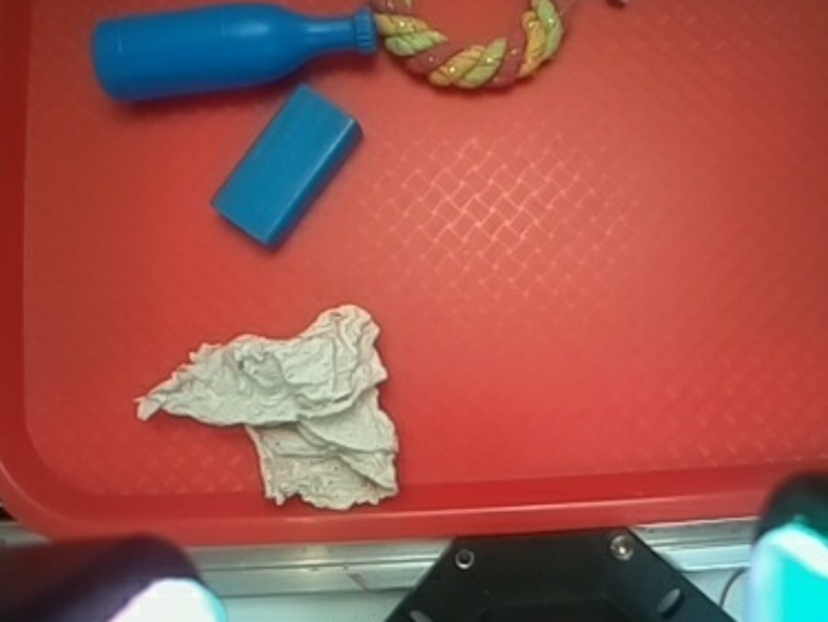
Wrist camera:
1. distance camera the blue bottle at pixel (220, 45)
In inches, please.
About 10.2 inches.
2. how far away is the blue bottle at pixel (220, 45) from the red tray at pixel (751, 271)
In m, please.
About 0.213 meters.
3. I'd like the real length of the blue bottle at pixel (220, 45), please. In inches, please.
About 4.1 inches.
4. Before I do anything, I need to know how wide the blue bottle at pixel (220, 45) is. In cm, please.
About 3.0 centimeters.
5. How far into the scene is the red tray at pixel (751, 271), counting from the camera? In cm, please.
About 27.7 centimeters.
